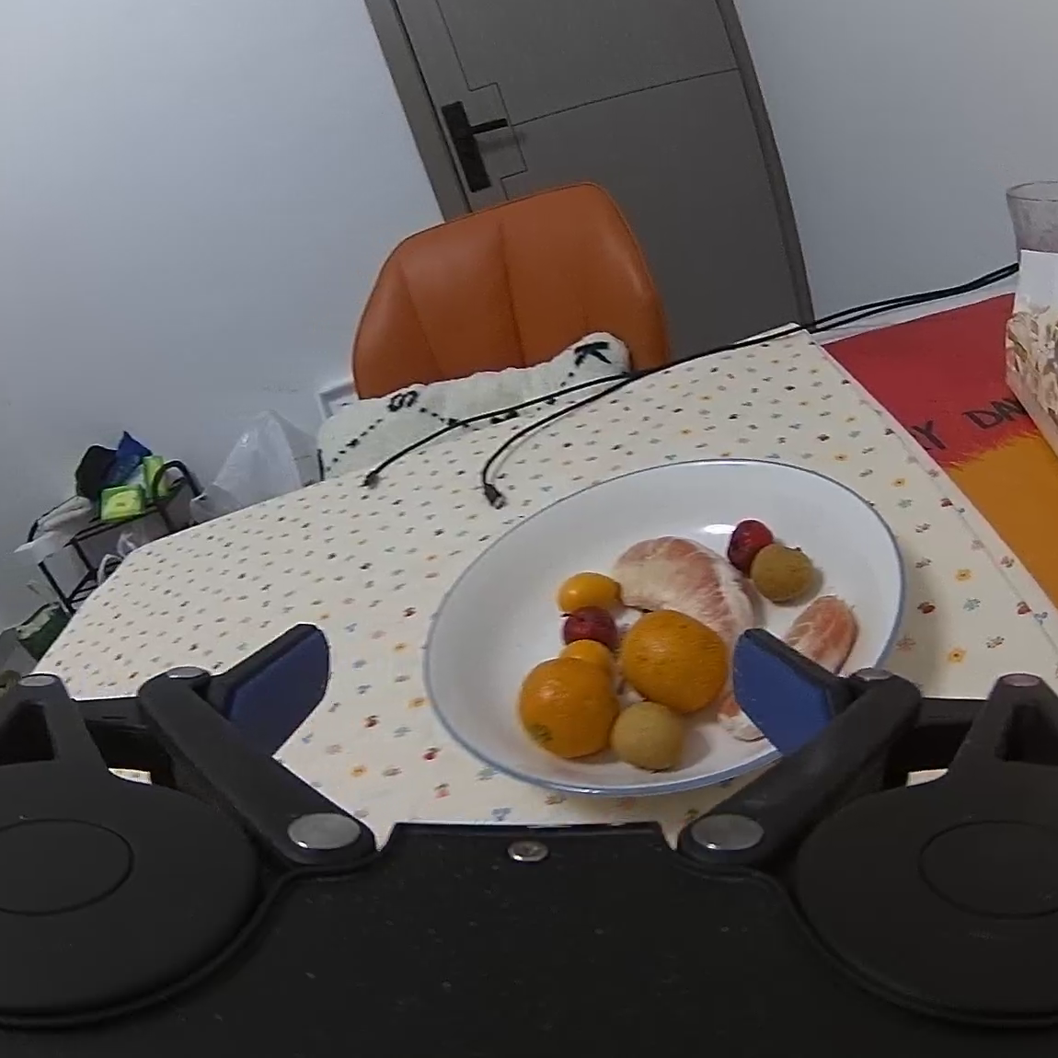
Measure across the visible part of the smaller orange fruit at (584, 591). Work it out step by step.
Actual size ≈ 3.0 cm
Endpoints: (557, 594), (620, 589)
Size in pixels = √((620 - 557)² + (594 - 589)²) = 63 px
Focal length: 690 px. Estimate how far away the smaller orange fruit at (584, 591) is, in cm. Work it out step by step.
Distance from the camera = focal length · actual size / size in pixels = 690 · 3.0 / 63 = 32.9 cm
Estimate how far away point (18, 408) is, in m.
1.836
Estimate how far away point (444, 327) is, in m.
0.995
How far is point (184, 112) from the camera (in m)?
1.507
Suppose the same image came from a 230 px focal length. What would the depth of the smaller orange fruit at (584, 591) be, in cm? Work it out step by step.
Distance from the camera = focal length · actual size / size in pixels = 230 · 3.0 / 63 = 11.0 cm
